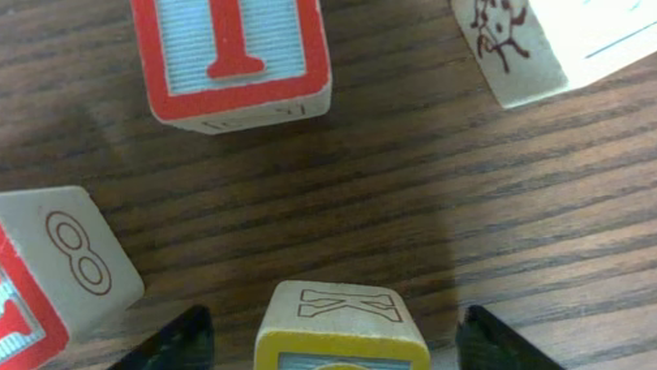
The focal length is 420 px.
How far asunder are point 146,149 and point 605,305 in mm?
116

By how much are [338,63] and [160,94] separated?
44 millimetres

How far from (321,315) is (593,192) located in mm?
72

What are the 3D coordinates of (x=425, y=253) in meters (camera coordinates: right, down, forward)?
(0.023, 0.016, 0.101)

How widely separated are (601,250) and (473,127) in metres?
0.044

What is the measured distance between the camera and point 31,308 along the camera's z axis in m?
0.070

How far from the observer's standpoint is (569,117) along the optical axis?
10.0cm

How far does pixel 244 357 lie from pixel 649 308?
0.099 meters

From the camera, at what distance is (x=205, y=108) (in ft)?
0.226

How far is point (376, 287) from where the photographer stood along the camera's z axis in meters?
0.099

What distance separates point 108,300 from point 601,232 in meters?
0.112

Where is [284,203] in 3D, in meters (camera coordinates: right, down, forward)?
(-0.010, 0.004, 0.100)

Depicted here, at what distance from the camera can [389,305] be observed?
0.087m

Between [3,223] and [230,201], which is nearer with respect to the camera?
[3,223]

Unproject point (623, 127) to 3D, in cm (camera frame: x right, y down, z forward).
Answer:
(7.1, -1.4, 10.0)

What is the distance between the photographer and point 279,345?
0.071 m

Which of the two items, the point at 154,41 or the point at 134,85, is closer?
the point at 154,41

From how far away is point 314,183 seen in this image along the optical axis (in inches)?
3.92

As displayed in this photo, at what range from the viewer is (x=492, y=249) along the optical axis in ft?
0.331

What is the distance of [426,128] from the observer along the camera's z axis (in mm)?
99

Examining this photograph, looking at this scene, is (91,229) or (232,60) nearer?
(232,60)
